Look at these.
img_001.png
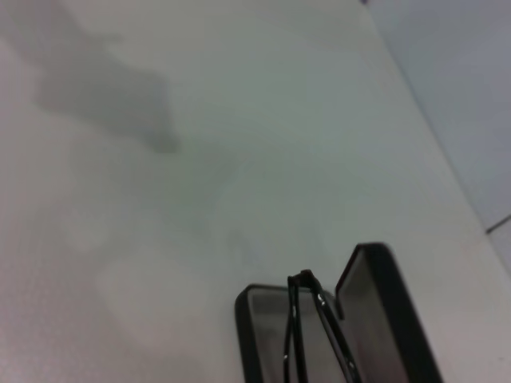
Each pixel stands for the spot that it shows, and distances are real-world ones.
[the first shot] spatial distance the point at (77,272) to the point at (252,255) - 4.5 inches
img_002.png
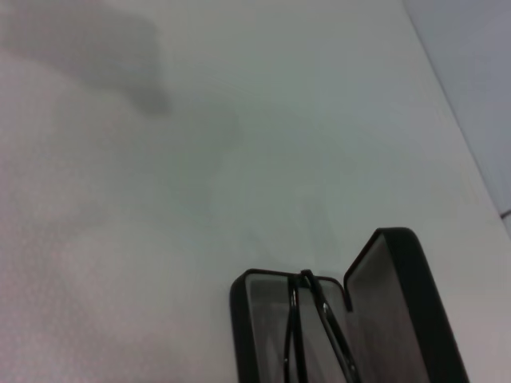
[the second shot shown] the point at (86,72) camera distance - 11.5 inches
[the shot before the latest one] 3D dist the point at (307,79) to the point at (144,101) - 7.9 inches
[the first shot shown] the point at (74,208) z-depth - 11.3 inches
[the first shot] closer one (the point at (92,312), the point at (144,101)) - The point at (92,312)
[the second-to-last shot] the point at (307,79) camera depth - 19.7 inches
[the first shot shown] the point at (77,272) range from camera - 10.5 inches
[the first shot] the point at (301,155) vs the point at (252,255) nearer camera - The point at (252,255)
